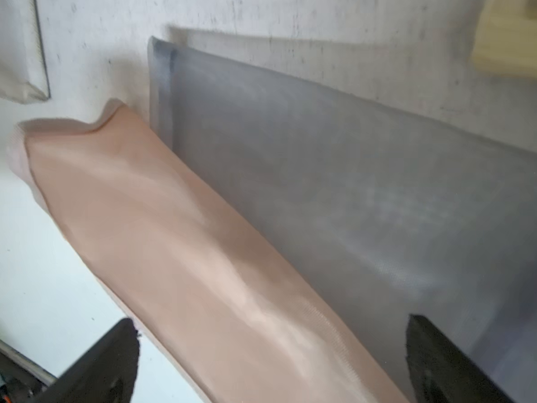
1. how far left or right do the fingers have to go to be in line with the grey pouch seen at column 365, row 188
38 mm to the right.
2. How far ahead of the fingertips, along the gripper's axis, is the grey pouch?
40 mm.
